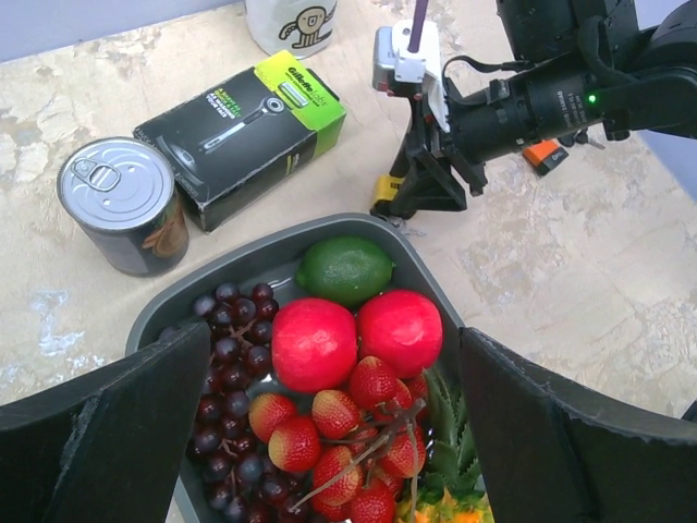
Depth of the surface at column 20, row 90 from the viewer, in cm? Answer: Estimated at 41.0 centimeters.
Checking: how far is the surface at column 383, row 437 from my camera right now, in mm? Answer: About 286 millimeters.
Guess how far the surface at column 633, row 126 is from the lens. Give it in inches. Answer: 10.5 inches or so.
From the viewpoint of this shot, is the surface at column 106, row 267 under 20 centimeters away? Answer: no
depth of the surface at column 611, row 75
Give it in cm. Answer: 25.7 centimeters from the camera.
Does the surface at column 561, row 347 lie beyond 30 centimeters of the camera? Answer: yes
